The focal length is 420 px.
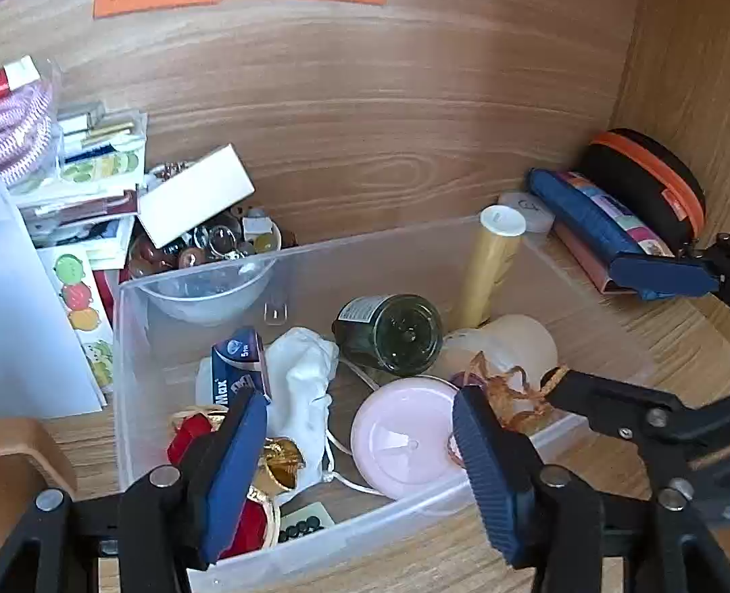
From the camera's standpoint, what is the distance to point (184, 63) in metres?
0.233

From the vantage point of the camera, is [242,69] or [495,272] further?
[242,69]

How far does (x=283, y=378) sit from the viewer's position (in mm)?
188

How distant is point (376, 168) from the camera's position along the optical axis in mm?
351

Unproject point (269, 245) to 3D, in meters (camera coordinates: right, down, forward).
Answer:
(-0.064, -0.034, 0.273)

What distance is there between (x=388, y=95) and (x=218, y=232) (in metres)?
0.176

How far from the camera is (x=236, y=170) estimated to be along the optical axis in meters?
0.231

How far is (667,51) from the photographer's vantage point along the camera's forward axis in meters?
0.305

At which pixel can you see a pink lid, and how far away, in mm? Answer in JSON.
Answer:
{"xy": [406, 435], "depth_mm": 181}

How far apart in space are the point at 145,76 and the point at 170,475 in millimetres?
264

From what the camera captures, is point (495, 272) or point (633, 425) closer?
point (633, 425)

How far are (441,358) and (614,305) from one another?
241 millimetres

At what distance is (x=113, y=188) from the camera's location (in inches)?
6.67

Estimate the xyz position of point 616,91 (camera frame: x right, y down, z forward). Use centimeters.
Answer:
(30.4, -24.5, 38.8)

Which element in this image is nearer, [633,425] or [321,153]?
[633,425]

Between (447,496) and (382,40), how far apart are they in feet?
0.997

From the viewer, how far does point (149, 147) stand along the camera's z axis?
0.258m

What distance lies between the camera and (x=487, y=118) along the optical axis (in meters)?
0.361

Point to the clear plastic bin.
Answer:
[200, 571]
